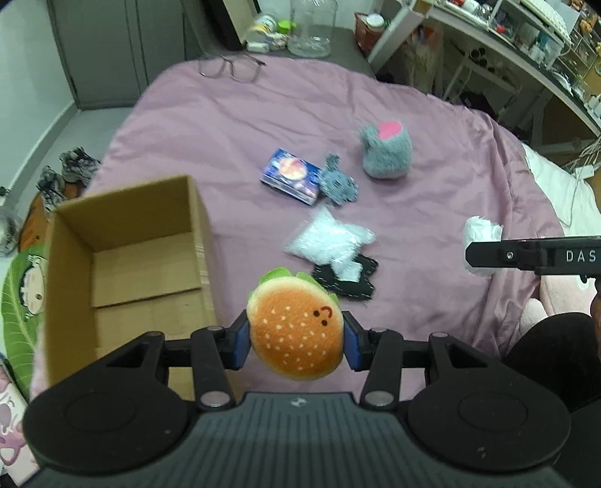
(1) How much farther into the scene does the blue printed packet near (291, 176) lie than the burger plush near (296, 327) in inches? Roughly is fine. Answer in JSON.
Solution: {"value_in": 9}
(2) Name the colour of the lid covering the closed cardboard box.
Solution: The box is open, with no lid on it.
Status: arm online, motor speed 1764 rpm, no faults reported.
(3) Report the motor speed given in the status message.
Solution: The motor speed is 1764 rpm.
(4) Work out which of the surface at (169, 54) and the cardboard box near (75, 240) is closer to the camera. Answer in JSON.
Solution: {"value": "cardboard box near (75, 240)"}
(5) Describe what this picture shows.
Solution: A black gripper holds a burger-shaped plush above a bed with a mauve sheet, beside an open cardboard box and a few small items.
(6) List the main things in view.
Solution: Burger plush, gripper, cardboard box, blue packet, grey-blue plush toys, glasses, mauve sheet.
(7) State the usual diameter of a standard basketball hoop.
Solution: A standard basketball hoop is about 46 centimetres (18 inches) in diameter.
